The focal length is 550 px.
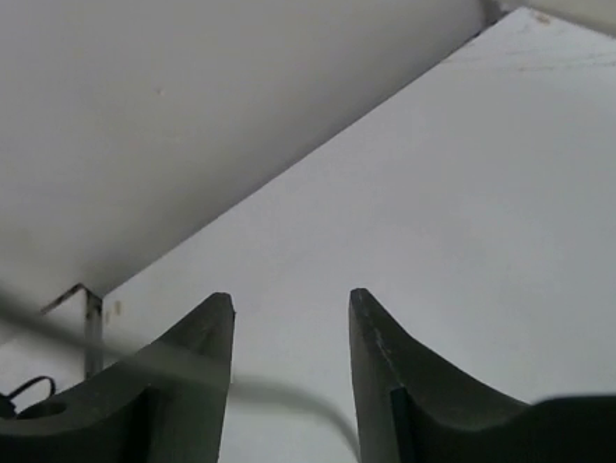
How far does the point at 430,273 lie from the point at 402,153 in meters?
0.191

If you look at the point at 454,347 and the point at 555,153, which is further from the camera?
the point at 555,153

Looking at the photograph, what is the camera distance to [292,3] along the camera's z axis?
0.727 meters

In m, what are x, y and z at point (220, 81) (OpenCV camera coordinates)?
(-0.119, -0.202, 0.748)

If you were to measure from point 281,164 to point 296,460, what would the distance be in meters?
0.493

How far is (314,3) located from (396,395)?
28.99 inches

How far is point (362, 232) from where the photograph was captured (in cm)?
59.0

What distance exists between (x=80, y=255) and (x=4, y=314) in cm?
14.3

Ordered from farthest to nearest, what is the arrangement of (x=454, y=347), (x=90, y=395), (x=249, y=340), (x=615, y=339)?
(x=249, y=340) → (x=454, y=347) → (x=615, y=339) → (x=90, y=395)

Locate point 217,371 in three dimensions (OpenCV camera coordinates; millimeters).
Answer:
(-20, 31, 123)

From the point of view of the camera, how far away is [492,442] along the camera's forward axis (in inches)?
1.67

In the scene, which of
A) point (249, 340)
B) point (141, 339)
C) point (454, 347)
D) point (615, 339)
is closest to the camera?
point (615, 339)

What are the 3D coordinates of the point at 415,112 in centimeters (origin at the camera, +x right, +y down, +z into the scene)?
(13.4, -14.8, 69.0)

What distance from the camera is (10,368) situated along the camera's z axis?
774 millimetres

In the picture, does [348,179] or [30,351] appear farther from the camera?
[30,351]

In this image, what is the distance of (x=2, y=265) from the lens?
2.544 feet

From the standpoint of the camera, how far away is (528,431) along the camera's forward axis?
0.120 feet

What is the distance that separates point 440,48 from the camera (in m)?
0.838

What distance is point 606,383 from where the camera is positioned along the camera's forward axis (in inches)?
14.47

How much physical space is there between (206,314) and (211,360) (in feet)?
0.041

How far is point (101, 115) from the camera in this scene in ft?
2.345

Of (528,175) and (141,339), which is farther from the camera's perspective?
(141,339)

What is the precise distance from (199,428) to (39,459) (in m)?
0.060
